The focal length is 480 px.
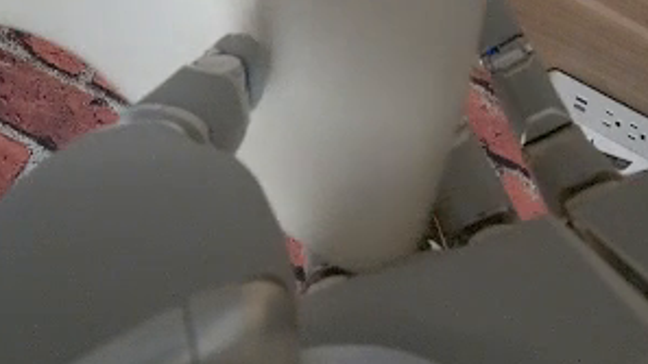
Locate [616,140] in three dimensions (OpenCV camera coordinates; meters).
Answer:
(0.306, -0.041, 0.499)

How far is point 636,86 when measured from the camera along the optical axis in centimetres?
47.4

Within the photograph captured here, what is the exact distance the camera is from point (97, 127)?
0.500 m

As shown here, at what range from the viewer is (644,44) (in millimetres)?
421

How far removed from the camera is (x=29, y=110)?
19.40 inches

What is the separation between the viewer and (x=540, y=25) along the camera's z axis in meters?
0.456

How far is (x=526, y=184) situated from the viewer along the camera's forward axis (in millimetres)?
570

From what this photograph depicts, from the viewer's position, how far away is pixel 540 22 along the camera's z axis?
0.454 metres

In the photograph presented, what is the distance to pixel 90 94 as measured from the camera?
0.504 m

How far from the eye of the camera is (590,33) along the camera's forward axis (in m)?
0.438
